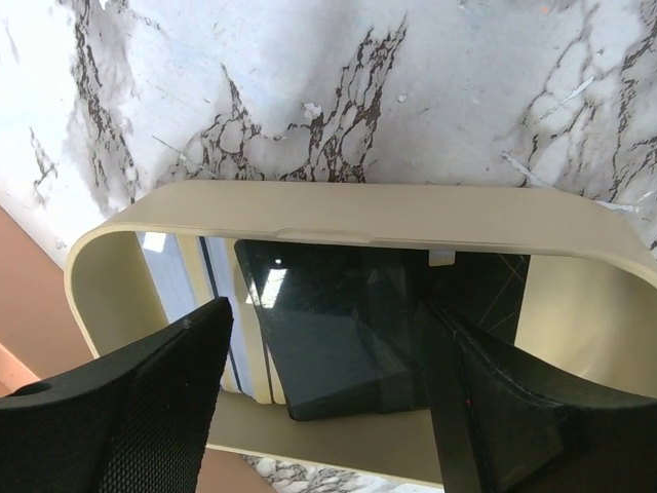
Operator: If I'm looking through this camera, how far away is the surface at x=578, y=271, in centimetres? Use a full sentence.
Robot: The surface at x=578, y=271 lies at roughly 14.6 cm from the camera.
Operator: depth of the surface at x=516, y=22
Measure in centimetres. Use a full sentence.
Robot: Looking through the camera, the surface at x=516, y=22 is about 11.6 cm away.
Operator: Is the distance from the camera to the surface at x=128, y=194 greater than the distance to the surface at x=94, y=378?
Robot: yes
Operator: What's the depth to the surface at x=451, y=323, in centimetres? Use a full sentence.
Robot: The surface at x=451, y=323 sits 11.4 cm from the camera.
